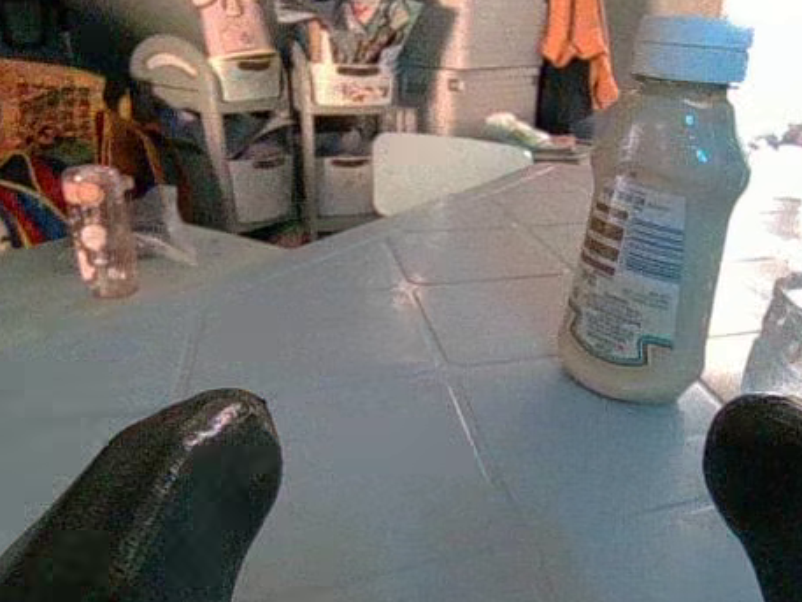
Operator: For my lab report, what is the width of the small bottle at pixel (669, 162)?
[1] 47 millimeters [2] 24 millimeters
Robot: 1
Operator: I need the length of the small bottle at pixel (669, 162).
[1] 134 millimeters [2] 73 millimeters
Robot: 1
